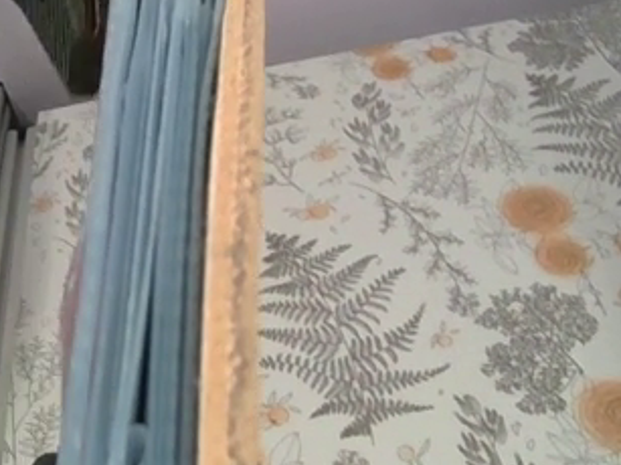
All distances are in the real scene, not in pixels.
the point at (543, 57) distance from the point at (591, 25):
5.5 cm.
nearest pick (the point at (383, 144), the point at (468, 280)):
The point at (468, 280).
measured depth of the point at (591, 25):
69.3 cm.
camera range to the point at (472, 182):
58.3 cm.
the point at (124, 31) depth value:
7.6 cm.
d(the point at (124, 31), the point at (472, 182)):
52.0 cm.
